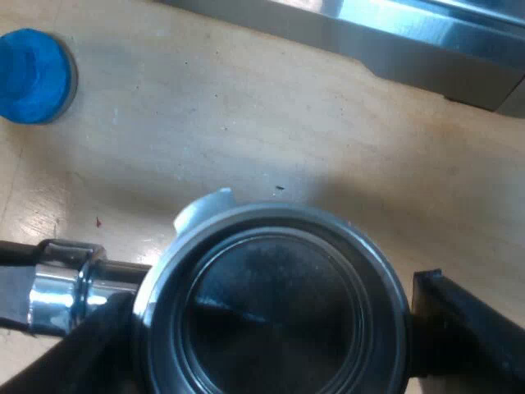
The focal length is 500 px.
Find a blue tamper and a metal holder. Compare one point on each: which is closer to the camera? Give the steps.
Blue tamper: at (33, 75), depth ≈ 25.6 cm
Metal holder: at (280, 328), depth ≈ 11.7 cm
Compare the depths: 11.7 < 25.6
Closer: metal holder
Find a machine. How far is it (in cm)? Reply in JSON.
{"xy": [394, 37], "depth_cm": 20.3}
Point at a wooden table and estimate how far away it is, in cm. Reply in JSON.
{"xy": [246, 122], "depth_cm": 26.3}
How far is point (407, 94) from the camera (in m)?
0.25
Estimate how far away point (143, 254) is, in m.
0.27
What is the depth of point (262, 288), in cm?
11.8
